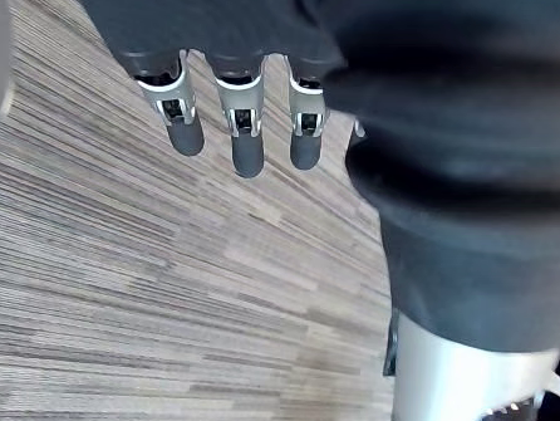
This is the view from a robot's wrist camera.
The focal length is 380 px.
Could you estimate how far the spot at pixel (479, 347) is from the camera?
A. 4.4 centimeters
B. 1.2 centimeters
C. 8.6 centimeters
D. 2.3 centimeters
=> C. 8.6 centimeters
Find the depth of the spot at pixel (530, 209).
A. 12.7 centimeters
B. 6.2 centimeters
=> B. 6.2 centimeters
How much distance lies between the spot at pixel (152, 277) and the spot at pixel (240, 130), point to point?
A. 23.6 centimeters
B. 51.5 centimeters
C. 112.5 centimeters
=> B. 51.5 centimeters
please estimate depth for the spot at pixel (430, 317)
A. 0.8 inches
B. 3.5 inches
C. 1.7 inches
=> B. 3.5 inches
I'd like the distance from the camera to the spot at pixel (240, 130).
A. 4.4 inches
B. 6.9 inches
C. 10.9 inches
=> B. 6.9 inches
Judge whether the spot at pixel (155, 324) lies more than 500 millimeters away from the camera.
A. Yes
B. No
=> A. Yes
